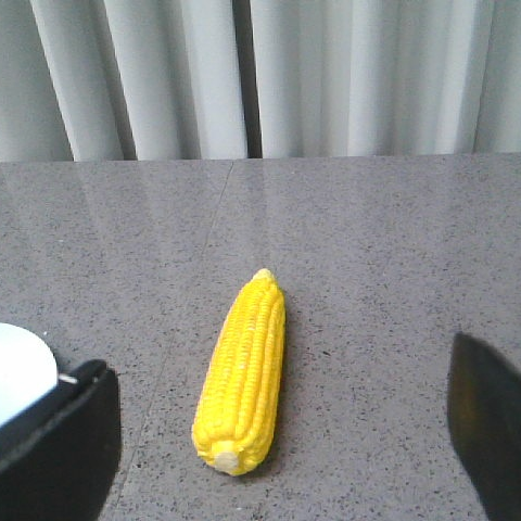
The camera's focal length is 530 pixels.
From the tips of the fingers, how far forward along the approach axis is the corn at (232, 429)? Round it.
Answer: 0.15 meters
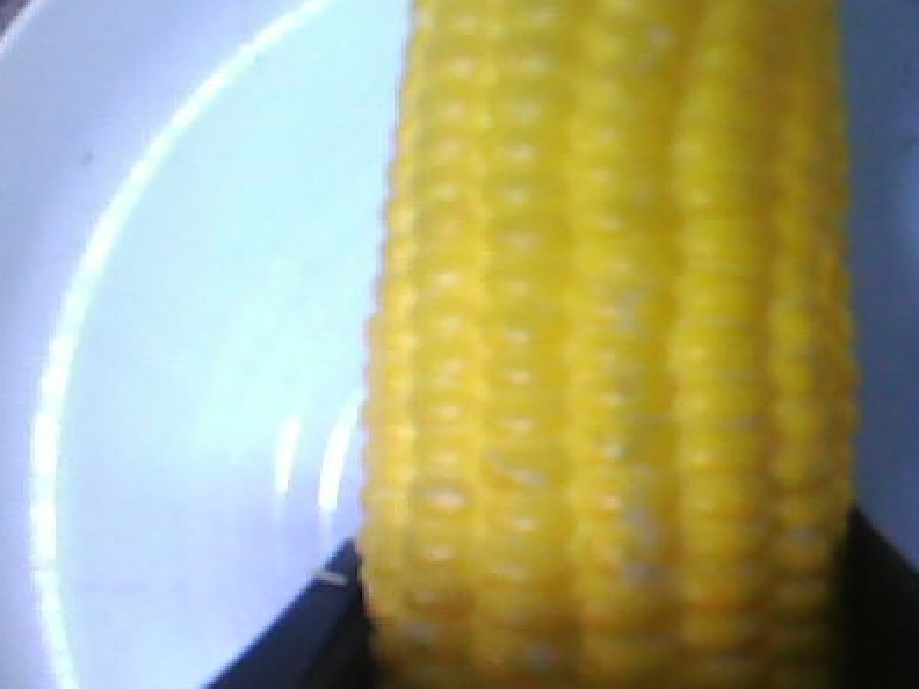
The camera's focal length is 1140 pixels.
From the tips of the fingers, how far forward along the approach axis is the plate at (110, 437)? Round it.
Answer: 0.04 meters
